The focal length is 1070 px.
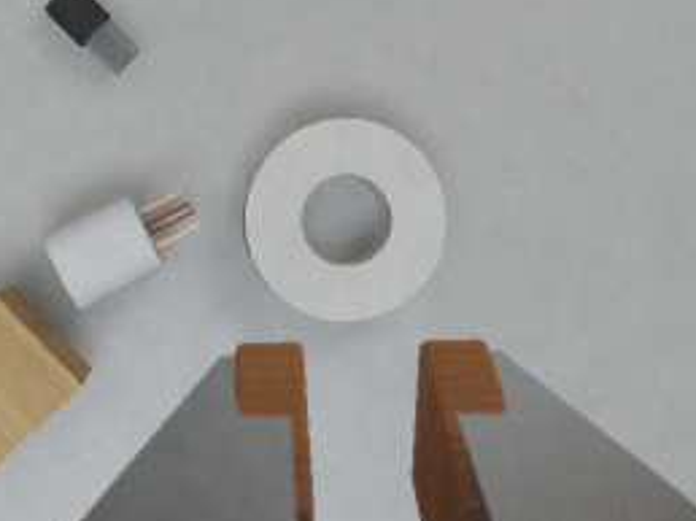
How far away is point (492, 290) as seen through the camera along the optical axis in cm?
40.2

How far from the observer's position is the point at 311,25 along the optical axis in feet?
1.269

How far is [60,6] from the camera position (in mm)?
361

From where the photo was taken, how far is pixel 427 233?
1.238 feet

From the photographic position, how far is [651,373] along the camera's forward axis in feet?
1.355

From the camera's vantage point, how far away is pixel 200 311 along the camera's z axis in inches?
15.16

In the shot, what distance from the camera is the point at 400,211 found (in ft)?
1.232

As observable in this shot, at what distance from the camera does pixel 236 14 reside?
0.382 metres

